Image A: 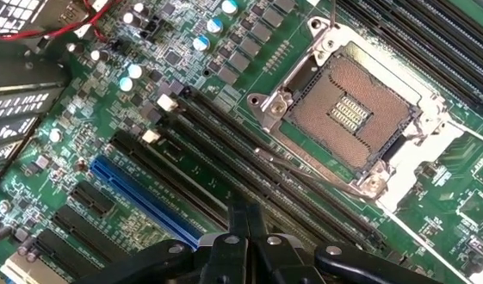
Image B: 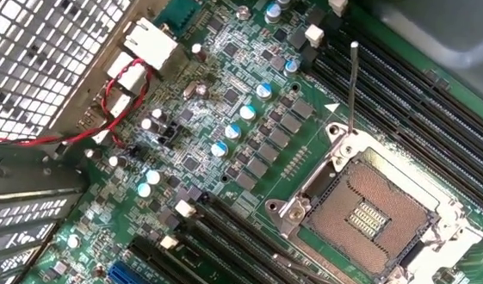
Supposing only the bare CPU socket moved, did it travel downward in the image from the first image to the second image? Yes
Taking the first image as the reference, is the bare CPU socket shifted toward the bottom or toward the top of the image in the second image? Toward the bottom
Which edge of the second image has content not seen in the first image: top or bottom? Top
